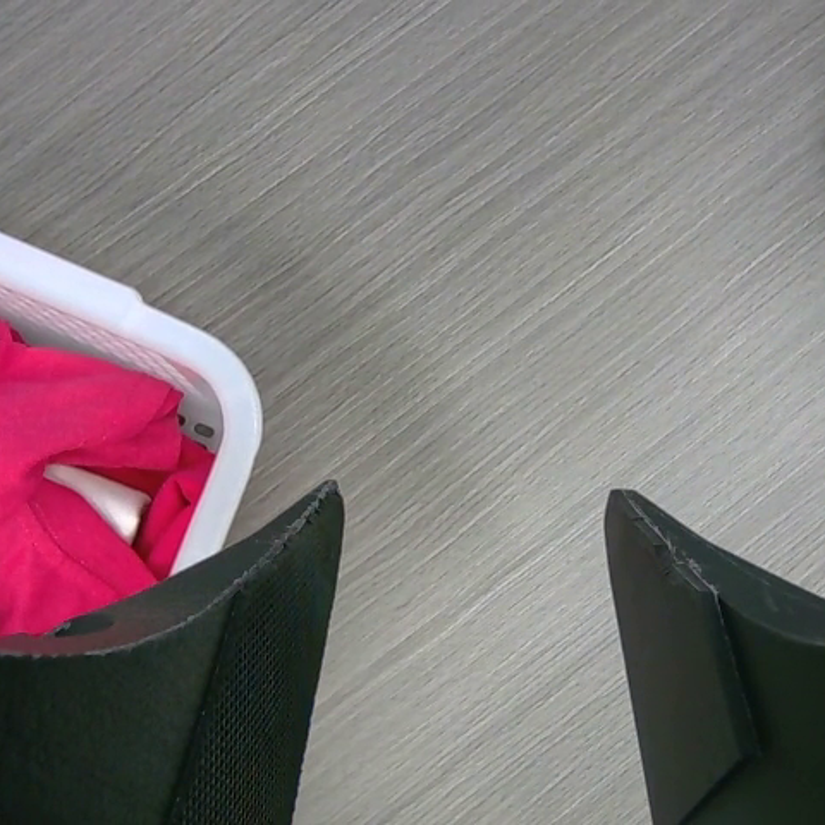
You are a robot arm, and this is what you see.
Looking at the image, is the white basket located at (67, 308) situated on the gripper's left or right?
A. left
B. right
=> A
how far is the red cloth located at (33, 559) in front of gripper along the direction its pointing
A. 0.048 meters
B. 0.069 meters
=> A
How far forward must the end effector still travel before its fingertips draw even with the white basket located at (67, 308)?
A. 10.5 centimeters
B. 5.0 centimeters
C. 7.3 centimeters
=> A
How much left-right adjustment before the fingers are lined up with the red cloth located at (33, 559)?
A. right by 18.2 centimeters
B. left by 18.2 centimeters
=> B
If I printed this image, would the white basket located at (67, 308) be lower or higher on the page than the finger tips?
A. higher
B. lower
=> A
